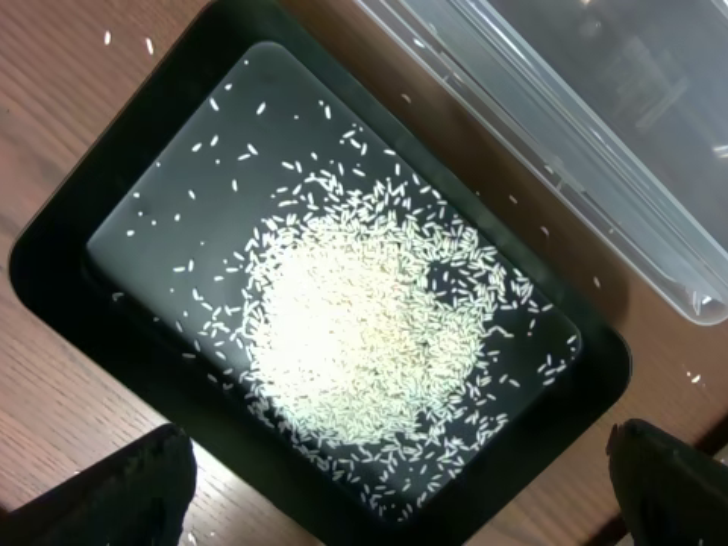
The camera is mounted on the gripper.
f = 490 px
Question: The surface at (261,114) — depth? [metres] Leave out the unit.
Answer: 0.263

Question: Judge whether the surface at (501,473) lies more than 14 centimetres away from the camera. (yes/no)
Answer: yes

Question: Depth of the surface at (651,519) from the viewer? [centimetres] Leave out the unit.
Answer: 8.0

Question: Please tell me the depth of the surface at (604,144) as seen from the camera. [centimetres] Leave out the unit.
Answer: 16.3

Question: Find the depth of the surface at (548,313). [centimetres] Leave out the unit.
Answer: 27.5

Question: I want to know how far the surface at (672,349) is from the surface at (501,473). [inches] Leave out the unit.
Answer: 4.9

